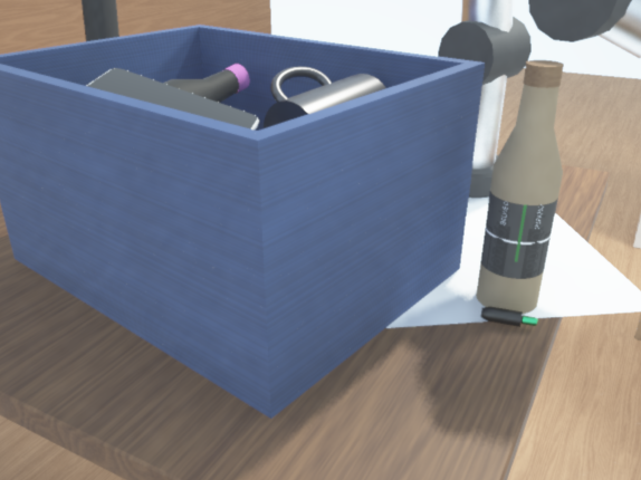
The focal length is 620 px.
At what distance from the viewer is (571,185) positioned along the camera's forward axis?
2.926ft

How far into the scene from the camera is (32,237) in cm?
64.1

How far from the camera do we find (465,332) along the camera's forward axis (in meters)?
0.572

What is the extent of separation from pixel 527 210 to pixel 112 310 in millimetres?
392

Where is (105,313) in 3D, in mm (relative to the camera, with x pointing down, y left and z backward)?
(71, 207, -593)

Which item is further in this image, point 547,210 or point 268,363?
point 547,210

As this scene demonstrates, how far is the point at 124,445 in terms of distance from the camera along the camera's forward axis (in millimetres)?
445

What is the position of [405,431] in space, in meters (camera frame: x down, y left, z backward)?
(0.142, -0.063, -0.459)

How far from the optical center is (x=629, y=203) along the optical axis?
8.224 ft

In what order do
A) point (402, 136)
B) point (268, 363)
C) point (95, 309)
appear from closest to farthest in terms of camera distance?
1. point (268, 363)
2. point (402, 136)
3. point (95, 309)

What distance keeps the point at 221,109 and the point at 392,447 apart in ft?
1.190

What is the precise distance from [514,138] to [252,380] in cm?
30.3

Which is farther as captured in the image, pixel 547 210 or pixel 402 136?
pixel 547 210

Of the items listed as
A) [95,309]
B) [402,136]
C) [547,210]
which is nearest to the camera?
[402,136]

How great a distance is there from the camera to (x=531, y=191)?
0.539m

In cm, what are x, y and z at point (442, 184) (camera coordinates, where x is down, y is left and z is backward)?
(-5.2, -11.5, -58.3)

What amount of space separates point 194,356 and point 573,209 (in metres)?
0.552

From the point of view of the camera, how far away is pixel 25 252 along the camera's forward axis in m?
0.670

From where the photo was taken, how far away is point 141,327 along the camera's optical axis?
0.555 metres

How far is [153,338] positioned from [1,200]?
259 millimetres

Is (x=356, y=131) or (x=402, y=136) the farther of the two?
(x=402, y=136)

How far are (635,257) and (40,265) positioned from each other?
1.992 meters

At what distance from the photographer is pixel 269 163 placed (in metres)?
0.384
